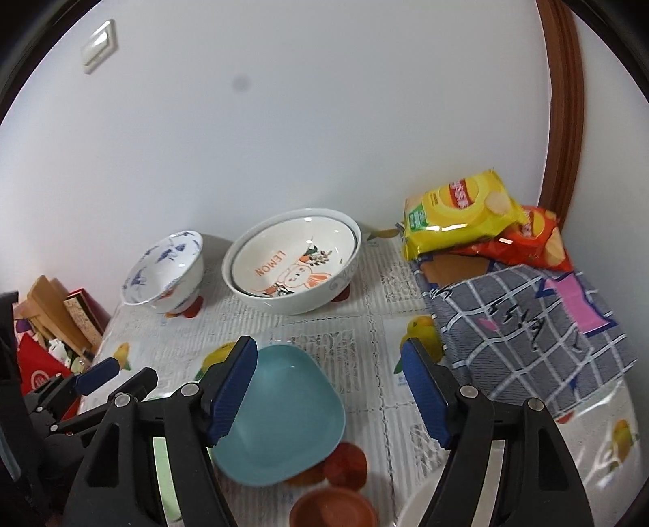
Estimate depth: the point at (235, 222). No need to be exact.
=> about 43 cm
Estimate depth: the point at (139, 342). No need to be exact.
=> about 34 cm
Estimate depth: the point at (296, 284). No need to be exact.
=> about 36 cm
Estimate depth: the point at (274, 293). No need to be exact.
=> about 35 cm
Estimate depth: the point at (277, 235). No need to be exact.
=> about 41 cm
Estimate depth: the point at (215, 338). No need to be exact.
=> about 32 cm
